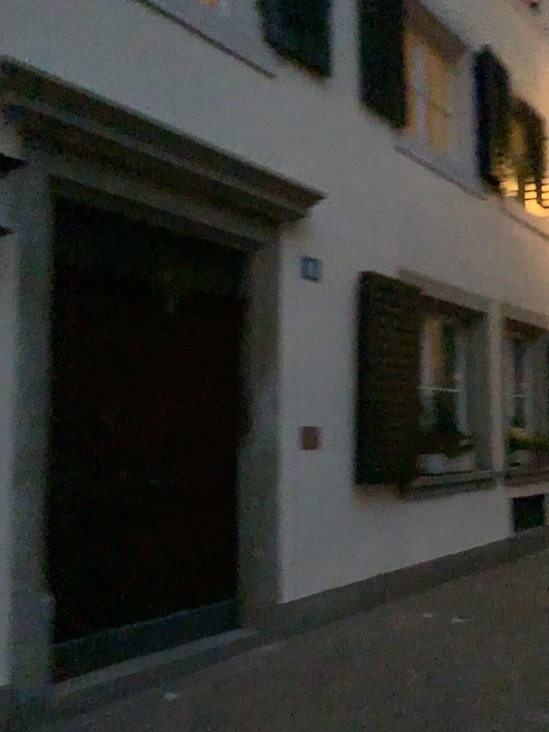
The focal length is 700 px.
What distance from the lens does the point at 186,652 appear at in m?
3.76

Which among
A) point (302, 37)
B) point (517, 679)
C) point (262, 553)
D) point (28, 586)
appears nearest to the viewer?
point (28, 586)

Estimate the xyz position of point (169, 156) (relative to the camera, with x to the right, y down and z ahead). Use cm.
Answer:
(-53, -106, 360)

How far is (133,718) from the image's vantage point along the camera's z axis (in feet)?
10.1

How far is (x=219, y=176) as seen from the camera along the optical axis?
3881 mm

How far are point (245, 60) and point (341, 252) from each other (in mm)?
1335

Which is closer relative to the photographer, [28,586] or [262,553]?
[28,586]

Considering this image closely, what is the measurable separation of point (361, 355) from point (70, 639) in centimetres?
258

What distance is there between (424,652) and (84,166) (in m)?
3.21

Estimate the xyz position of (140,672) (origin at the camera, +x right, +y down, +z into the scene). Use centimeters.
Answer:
(-67, 154, 351)

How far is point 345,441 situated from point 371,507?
574mm

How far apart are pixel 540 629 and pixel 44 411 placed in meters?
3.41

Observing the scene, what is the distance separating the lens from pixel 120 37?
11.8 feet

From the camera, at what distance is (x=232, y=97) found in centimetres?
418

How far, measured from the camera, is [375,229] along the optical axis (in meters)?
4.99

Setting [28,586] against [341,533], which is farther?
[341,533]

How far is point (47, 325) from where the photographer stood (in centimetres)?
327

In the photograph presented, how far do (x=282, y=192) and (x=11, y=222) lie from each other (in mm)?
1780

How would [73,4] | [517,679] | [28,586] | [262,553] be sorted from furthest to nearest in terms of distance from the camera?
[262,553] → [517,679] → [73,4] → [28,586]

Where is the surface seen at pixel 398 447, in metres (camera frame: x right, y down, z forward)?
(0.86, 0.57, 4.87)

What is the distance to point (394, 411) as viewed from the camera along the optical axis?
4876 mm

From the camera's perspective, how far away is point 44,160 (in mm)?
3163

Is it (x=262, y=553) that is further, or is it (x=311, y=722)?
(x=262, y=553)
